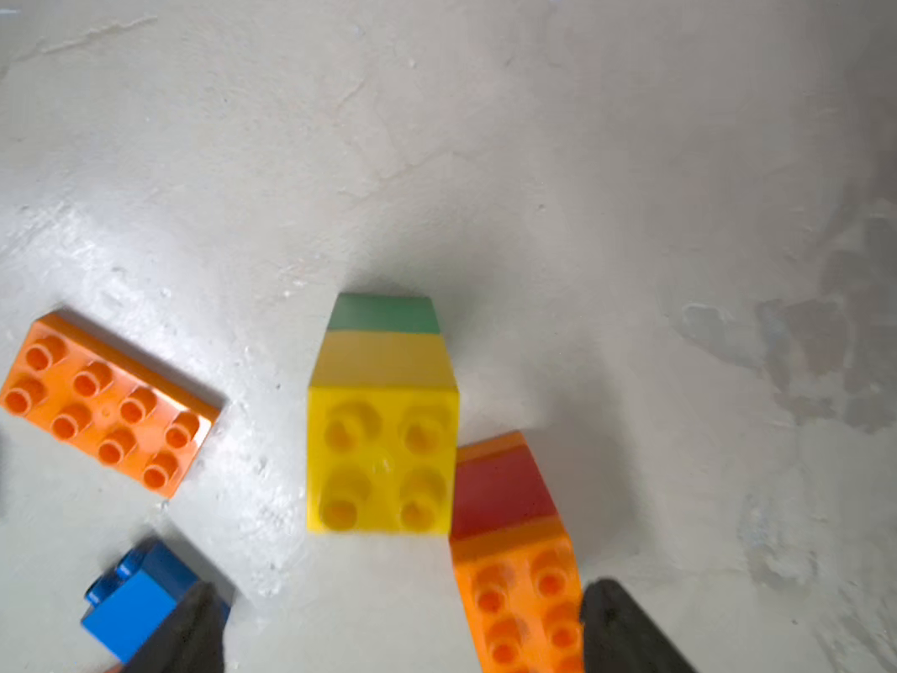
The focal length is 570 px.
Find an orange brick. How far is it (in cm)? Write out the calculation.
Pixel: (90, 394)
Endpoints: (82, 450), (132, 357)
Size in the image = √((132 - 82)² + (450 - 357)²) = 106 px
Physical size ≈ 3.4 cm
Depth = focal length × physical size / size in the image = 570 × 3.4 / 106 = 18.3 cm
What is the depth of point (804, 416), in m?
0.208
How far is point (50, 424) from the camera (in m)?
0.184
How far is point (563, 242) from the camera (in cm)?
19.1
